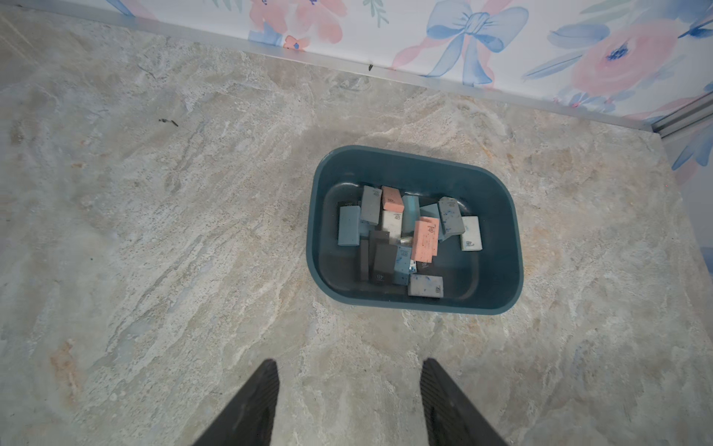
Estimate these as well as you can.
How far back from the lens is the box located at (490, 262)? roughly 12.7 in
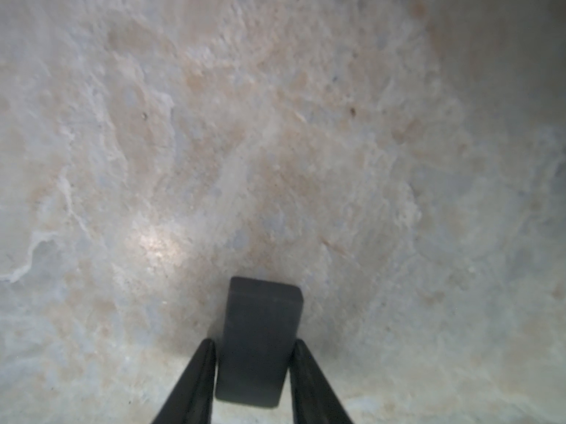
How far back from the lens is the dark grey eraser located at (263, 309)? roughly 3.2 in
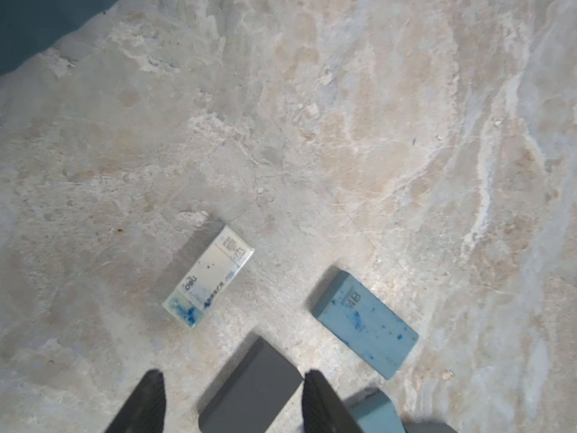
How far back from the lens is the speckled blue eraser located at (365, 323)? roughly 6.3 in
